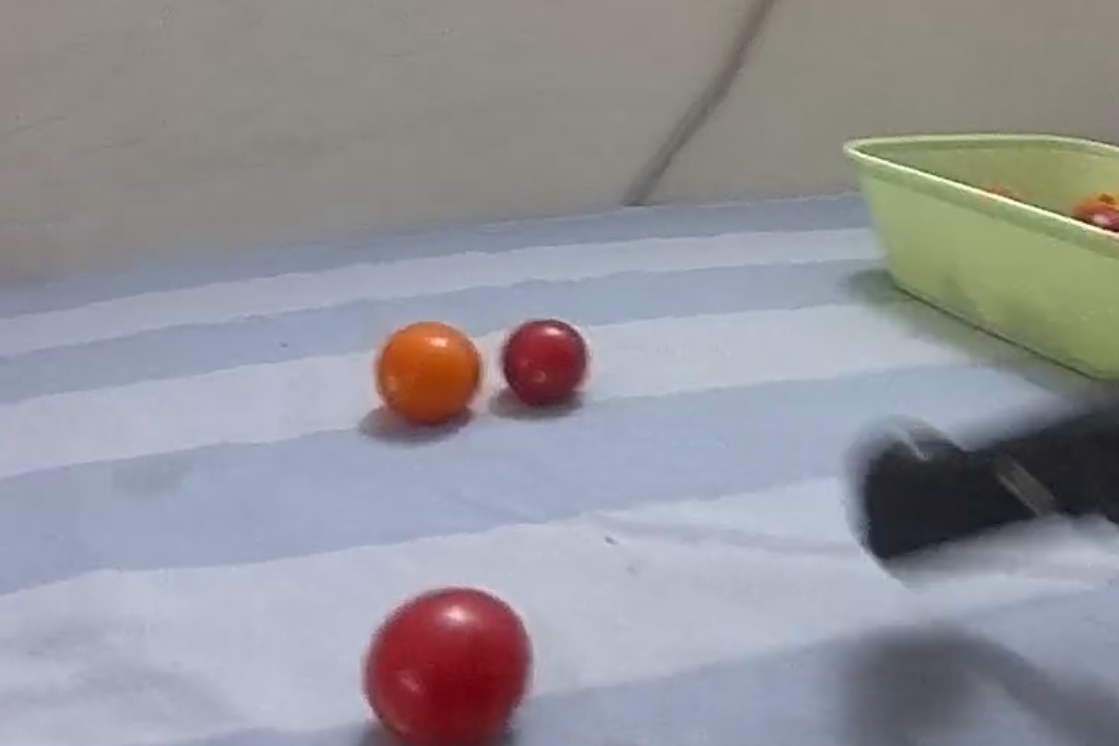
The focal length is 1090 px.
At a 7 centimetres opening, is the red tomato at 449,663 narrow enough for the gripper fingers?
Yes
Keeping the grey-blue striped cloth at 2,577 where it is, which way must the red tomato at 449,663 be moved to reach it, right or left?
left
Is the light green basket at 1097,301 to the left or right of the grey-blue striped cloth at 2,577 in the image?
right
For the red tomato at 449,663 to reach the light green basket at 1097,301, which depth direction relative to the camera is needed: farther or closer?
farther
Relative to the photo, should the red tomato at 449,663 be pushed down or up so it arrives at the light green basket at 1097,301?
up
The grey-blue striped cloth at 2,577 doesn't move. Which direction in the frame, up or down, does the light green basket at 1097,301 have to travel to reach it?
down
